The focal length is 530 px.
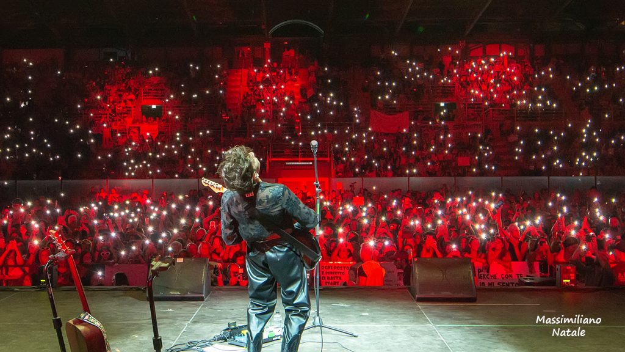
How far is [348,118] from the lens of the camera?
13.8 metres

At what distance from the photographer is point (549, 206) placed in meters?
11.1

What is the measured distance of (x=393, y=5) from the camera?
12.8 m

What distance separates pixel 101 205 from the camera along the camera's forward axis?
11172 millimetres

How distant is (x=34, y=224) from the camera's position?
8922mm

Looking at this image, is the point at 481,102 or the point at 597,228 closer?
the point at 597,228

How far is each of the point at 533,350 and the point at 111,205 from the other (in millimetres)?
9459

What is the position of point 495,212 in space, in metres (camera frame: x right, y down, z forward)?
(3.60, 0.73, 10.48)

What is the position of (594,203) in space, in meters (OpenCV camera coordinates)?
(6.04, 0.60, 11.40)

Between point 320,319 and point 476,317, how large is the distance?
5.32 feet

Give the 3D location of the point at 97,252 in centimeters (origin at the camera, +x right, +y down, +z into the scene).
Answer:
(-307, 109, 761)

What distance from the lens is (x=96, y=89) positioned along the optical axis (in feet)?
46.3

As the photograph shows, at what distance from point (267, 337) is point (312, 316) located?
84 centimetres

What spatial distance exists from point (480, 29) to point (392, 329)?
1204 centimetres

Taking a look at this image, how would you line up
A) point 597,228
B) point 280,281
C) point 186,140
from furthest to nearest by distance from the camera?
point 186,140
point 597,228
point 280,281

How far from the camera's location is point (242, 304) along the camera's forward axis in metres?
5.54

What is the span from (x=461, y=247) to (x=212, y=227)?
12.1 feet

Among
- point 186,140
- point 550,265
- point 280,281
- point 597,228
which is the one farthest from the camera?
point 186,140

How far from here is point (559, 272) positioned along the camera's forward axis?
619 cm

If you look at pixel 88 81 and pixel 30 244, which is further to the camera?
pixel 88 81

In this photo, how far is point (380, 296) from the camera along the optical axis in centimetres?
592

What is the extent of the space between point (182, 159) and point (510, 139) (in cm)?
813

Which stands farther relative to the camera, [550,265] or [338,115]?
[338,115]
